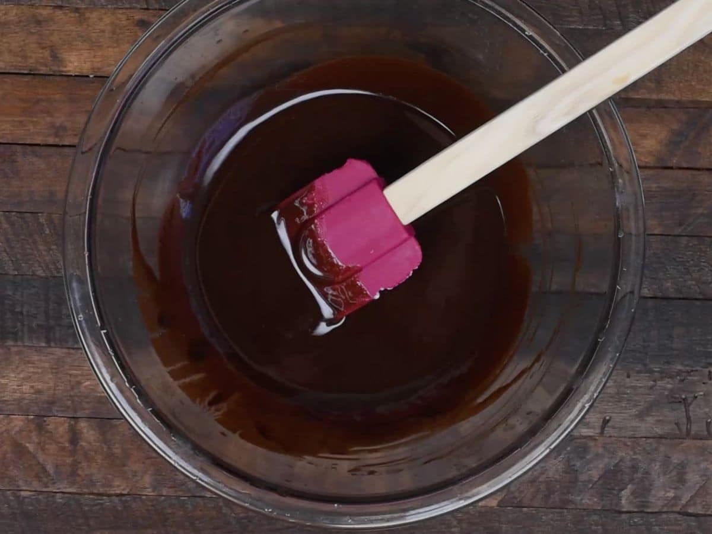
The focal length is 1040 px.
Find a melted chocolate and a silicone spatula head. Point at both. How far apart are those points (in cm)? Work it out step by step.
Melted chocolate: pixel (277, 314), depth: about 43.0 cm
Silicone spatula head: pixel (346, 239), depth: about 40.6 cm
Offset in the image plane: about 4.2 cm
Depth offset = 43.0 - 40.6 = 2.4 cm
Total distance = sqrt(offset in the image plane^2 + depth offset^2) = sqrt(4.2^2 + 2.4^2) = 4.8 cm
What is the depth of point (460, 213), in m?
0.432
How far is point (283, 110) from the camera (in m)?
0.433
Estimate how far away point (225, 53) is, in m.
0.415
